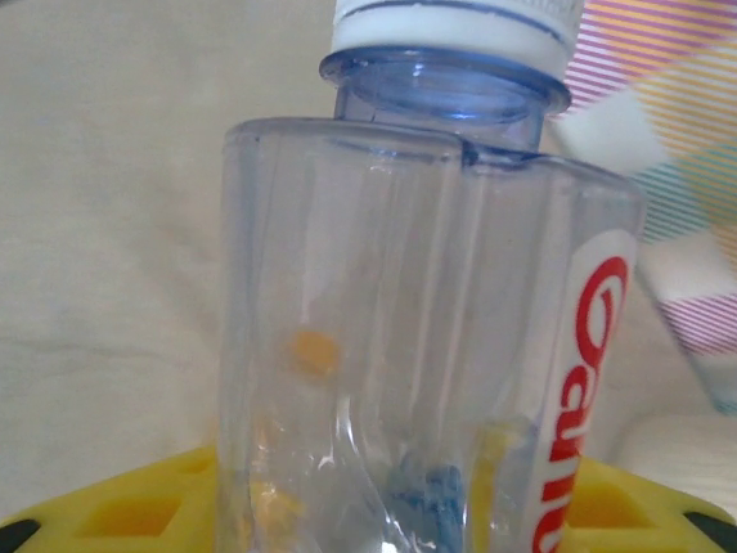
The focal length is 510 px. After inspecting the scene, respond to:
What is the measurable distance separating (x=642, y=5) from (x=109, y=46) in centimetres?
41.5

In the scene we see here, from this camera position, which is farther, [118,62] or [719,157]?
[719,157]

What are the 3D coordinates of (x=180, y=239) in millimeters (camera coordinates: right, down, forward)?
(-106, -21, 280)

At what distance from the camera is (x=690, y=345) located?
630 millimetres

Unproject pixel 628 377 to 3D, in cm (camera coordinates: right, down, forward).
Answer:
(27.0, 10.5, 53.1)

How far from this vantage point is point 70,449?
0.233m

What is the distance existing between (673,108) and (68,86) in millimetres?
485

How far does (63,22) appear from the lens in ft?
0.856

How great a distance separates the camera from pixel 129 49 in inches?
11.01

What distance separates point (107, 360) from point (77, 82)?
0.486 feet

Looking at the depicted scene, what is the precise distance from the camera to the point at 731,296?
55.7cm

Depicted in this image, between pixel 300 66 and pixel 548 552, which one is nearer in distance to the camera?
pixel 548 552

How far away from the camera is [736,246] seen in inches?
20.36

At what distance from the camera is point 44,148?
246 mm

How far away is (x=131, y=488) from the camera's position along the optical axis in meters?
0.070

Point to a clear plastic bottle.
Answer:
(398, 323)

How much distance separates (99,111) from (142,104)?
23 mm
